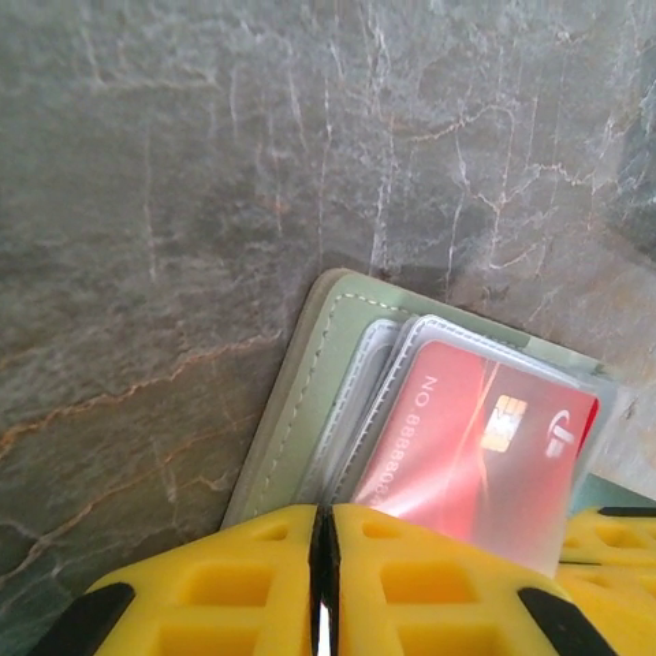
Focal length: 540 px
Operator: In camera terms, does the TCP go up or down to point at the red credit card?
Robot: Up
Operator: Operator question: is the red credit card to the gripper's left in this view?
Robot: No
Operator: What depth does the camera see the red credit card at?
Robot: 10 cm
